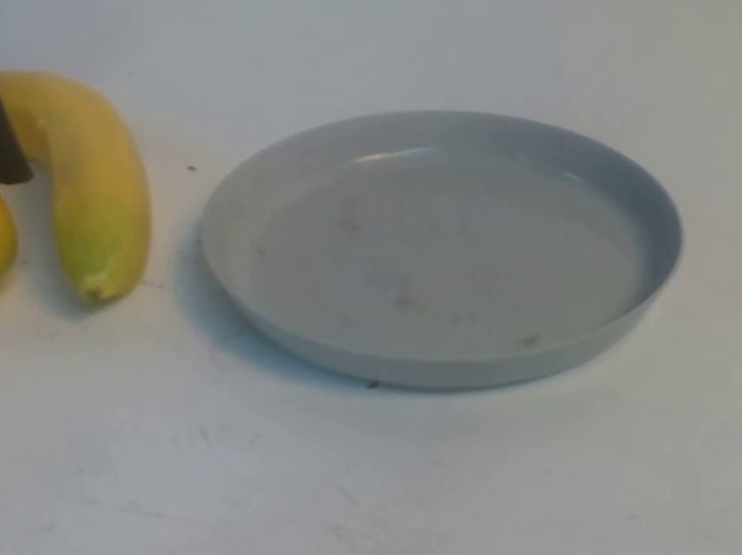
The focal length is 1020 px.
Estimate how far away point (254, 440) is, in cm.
34.1
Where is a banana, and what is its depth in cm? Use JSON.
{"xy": [73, 136], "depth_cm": 41.8}
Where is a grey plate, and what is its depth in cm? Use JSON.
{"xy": [412, 249], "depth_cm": 42.8}
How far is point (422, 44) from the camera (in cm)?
61.1
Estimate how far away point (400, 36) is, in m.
0.619
